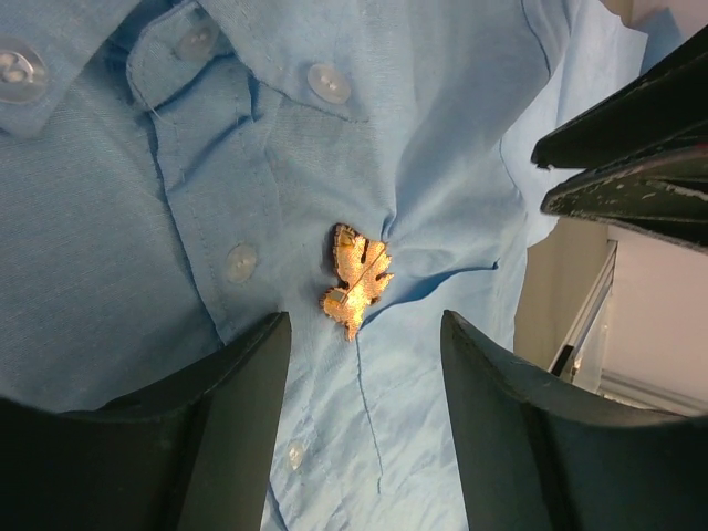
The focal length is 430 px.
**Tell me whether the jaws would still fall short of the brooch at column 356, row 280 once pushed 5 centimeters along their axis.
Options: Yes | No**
No

